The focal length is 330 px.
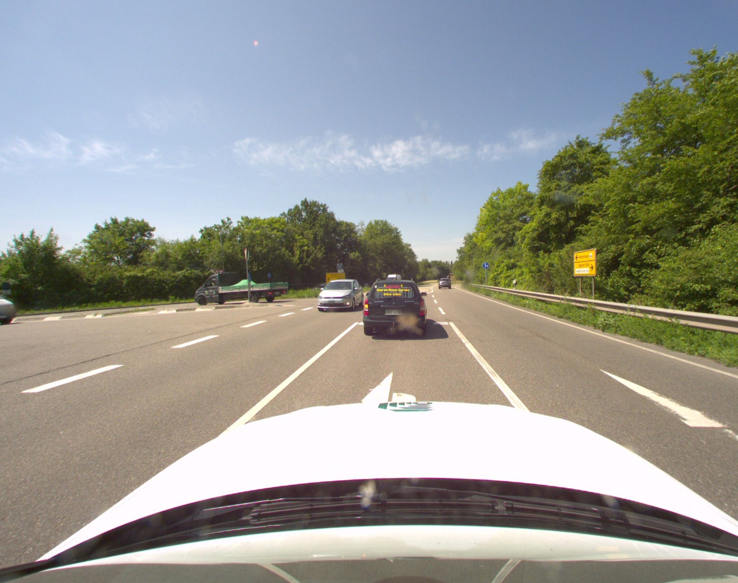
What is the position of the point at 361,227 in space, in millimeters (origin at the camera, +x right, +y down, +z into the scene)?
(-1383, -13780, 72068)

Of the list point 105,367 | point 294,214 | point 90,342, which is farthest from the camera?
point 294,214

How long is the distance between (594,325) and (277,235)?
144 feet

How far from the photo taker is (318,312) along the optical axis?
49.7 feet

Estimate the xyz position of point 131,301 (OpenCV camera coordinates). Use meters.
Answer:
(-23.09, 0.93, 35.41)

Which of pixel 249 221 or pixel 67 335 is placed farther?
pixel 249 221

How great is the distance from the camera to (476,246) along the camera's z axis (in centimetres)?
5121

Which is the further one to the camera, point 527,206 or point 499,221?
point 499,221

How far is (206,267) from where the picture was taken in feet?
132

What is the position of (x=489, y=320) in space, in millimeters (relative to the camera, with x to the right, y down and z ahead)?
(4174, 977, 11070)

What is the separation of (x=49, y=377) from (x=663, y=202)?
579 inches

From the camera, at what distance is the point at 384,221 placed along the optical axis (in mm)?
78296

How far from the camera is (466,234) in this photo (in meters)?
62.1

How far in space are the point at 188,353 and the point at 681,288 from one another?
12.4 meters

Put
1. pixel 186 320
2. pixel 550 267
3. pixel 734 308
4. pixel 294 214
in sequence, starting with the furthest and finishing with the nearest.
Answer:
1. pixel 294 214
2. pixel 550 267
3. pixel 186 320
4. pixel 734 308

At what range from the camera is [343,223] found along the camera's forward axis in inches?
2607

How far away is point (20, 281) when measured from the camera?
33307mm

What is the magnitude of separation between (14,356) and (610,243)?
19.1m

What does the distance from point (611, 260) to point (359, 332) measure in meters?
11.5

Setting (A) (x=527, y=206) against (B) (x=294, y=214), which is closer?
(A) (x=527, y=206)

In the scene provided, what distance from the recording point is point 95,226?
139 feet

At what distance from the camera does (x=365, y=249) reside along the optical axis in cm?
7183

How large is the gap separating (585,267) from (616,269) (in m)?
2.39
